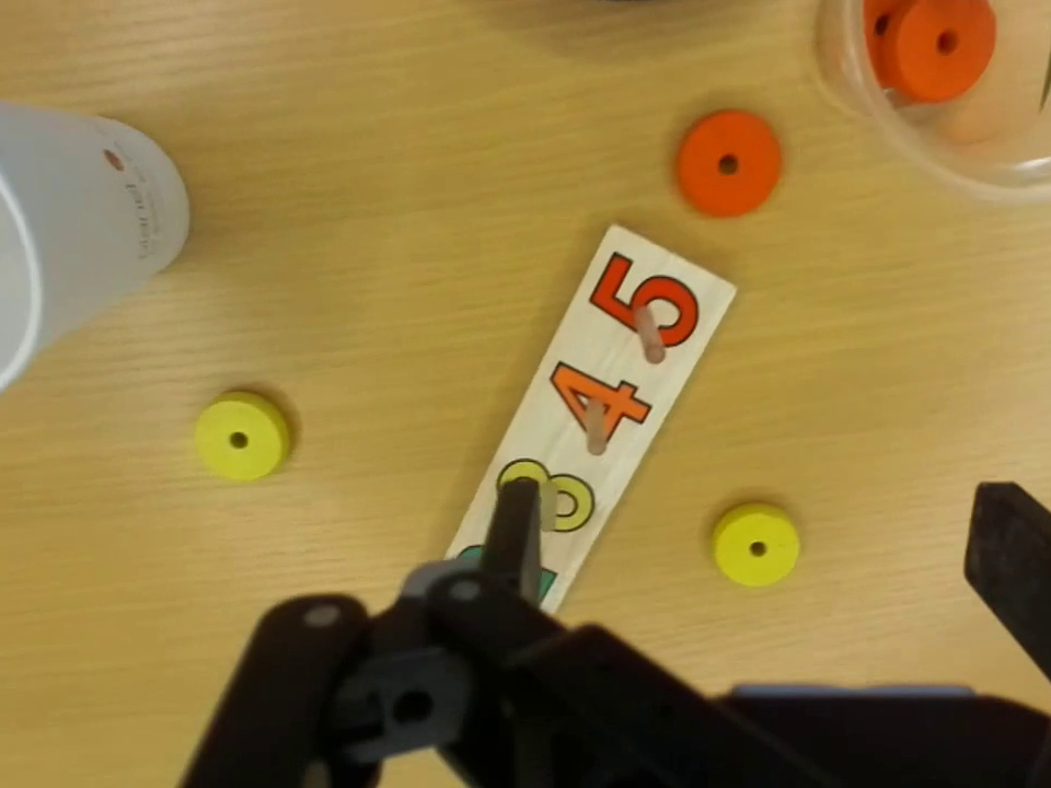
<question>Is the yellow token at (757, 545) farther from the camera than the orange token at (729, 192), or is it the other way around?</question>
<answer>the yellow token</answer>
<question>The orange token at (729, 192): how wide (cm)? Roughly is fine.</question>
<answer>4 cm</answer>
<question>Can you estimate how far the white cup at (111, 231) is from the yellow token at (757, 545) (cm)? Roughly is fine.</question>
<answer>26 cm</answer>
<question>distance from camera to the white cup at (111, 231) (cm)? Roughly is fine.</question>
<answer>24 cm</answer>
